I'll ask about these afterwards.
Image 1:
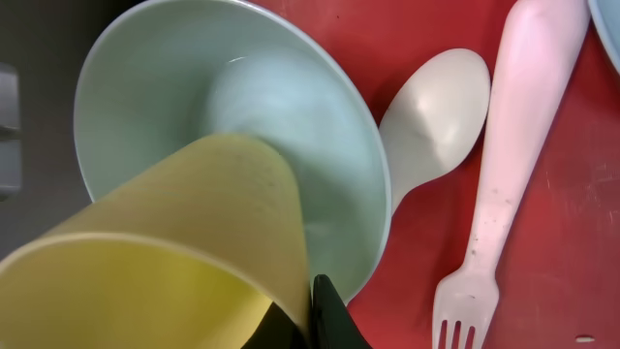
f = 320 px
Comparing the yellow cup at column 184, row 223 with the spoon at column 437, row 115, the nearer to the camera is the yellow cup.
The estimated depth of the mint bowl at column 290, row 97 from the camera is 13.1 centimeters.
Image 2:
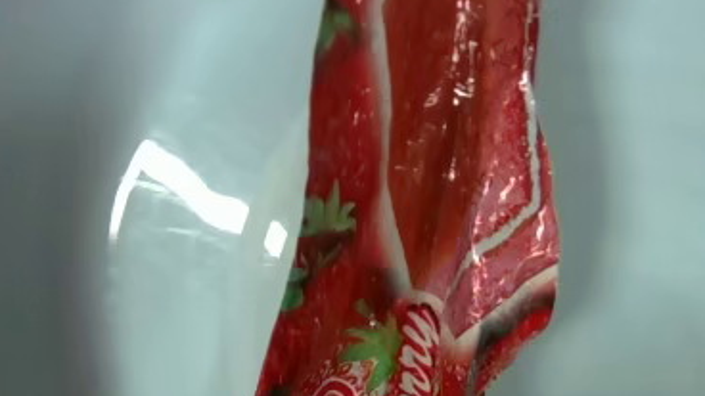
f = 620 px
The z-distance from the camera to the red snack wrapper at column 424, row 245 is 8.2 centimeters.
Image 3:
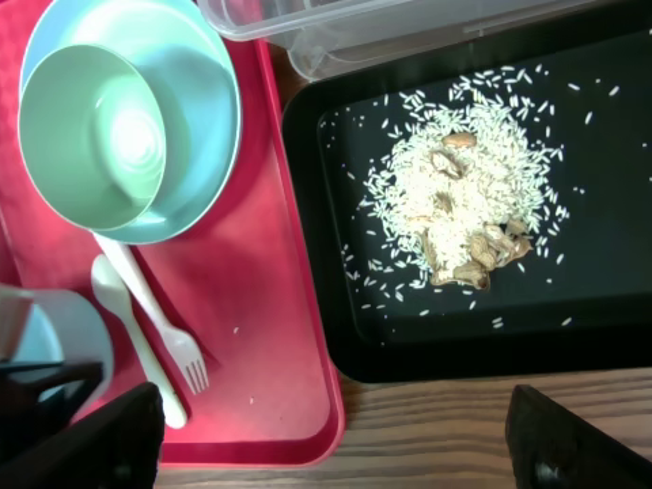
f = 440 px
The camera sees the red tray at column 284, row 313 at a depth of 32.7 centimeters.
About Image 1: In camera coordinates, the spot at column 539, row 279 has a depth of 13.2 centimeters.
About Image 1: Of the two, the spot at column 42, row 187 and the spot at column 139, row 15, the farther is the spot at column 42, row 187.
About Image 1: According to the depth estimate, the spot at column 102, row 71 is 10.5 centimeters from the camera.
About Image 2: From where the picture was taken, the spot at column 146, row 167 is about 9.7 centimeters away.
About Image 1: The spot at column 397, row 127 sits 12.4 centimeters from the camera.
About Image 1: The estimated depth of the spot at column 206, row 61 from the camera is 12.4 centimeters.
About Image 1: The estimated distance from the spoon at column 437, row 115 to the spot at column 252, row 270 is 9.0 centimeters.
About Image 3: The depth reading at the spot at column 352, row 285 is 30.8 centimeters.
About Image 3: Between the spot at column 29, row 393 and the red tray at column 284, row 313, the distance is 16.1 centimeters.
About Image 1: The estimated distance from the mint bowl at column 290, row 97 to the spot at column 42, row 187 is 12.0 centimeters.
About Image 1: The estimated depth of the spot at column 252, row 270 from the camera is 6.5 centimeters.
